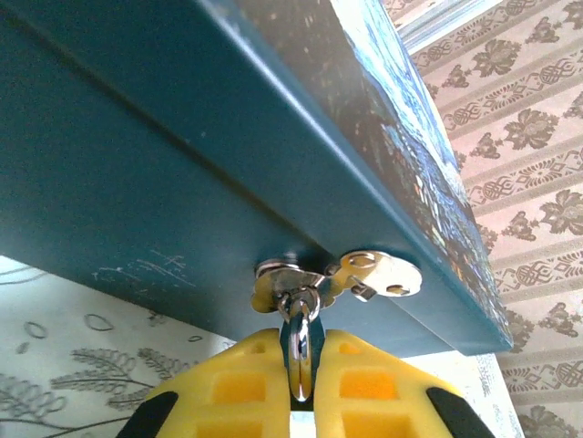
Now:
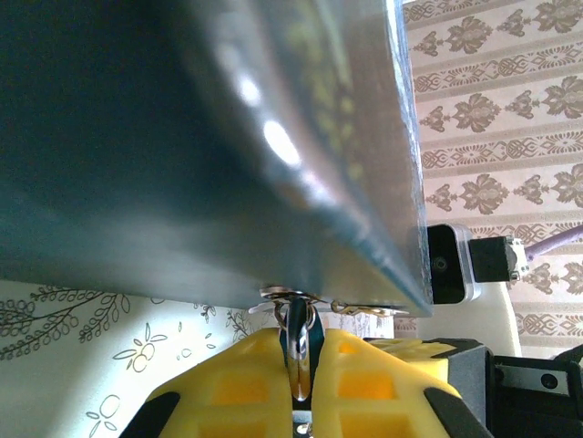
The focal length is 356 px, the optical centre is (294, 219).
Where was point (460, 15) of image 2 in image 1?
[481, 41]
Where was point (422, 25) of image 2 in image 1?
[443, 62]
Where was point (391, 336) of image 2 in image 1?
[507, 402]
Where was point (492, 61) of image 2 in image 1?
[531, 74]
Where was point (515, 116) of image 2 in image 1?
[578, 120]
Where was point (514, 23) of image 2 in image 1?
[543, 31]
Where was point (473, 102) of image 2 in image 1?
[523, 119]
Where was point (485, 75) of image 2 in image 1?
[528, 89]
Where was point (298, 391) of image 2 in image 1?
moved
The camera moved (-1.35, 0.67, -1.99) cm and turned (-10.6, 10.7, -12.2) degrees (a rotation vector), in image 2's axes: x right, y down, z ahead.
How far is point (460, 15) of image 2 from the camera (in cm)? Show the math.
Match in image 1: (481, 41)
Lens distortion: small
With the camera's turn undone = (481, 41) rotated by (10.6, -10.7, 12.2) degrees = (457, 10)
Shift in y = 10 - 15 = -5 px, too small to triangulate
Depth by eye ≈ 62.4 cm
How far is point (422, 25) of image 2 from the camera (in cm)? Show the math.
Match in image 1: (443, 62)
Lens distortion: small
With the camera's turn undone = (443, 62) rotated by (10.6, -10.7, 12.2) degrees = (417, 21)
Shift in x = 417 - 422 = -5 px, too small to triangulate
Depth by eye ≈ 64.8 cm
